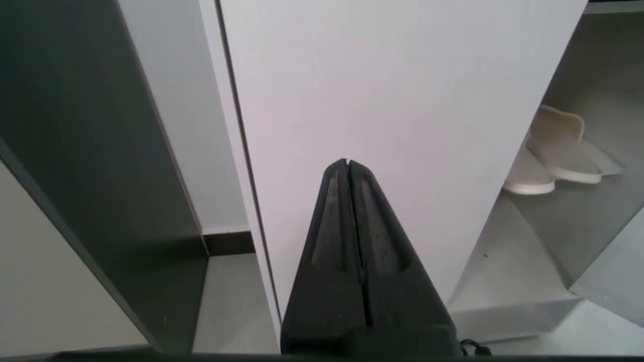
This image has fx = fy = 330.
How much distance separates the camera from the spot at pixel 507,291? Measure in centimetres. Roughly is fine.
50 cm
Of the spot at pixel 172,318 and the spot at pixel 577,141, which has the smaller depth?
The spot at pixel 577,141
Looking at this photo, what's the depth of the spot at pixel 568,275? Measure in centimetres. Roughly is fine.
49 cm
Camera-to-spot at pixel 628,218 range? Measure in centimetres. Roughly is fine.
40 cm
distance the spot at pixel 507,291 and the spot at pixel 172,318
Measure in centimetres. Roughly is fine.
52 cm
